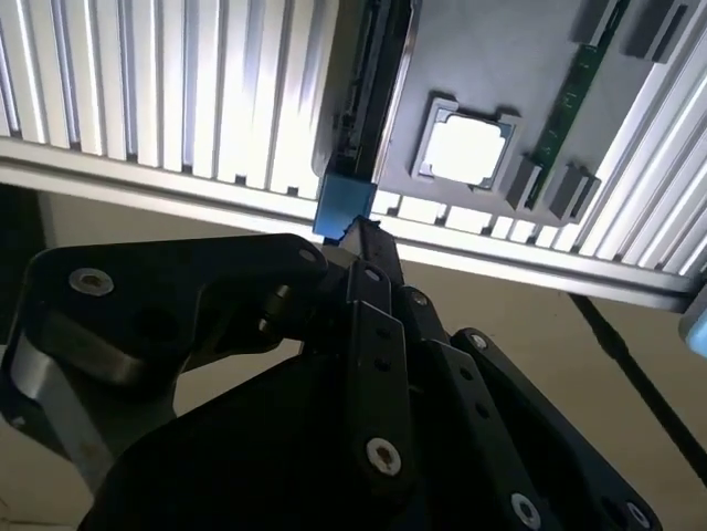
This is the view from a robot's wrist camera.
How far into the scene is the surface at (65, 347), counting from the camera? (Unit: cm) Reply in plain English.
About 6.6cm from the camera.
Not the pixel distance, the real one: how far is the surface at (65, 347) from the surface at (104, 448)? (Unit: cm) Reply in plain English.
roughly 1.6cm
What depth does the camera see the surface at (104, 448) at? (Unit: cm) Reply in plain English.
Looks like 6.3cm.
